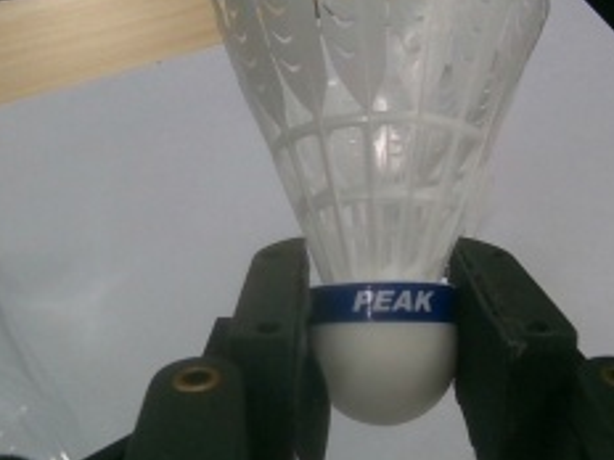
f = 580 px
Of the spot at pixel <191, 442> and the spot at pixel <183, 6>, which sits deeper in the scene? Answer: the spot at pixel <183, 6>
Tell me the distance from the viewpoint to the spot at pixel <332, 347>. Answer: approx. 3.5 inches
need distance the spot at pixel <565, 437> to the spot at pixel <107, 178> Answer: approx. 11.9 inches
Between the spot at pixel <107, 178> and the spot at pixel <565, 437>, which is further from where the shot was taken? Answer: the spot at pixel <107, 178>
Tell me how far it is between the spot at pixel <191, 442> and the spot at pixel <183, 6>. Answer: approx. 17.1 inches
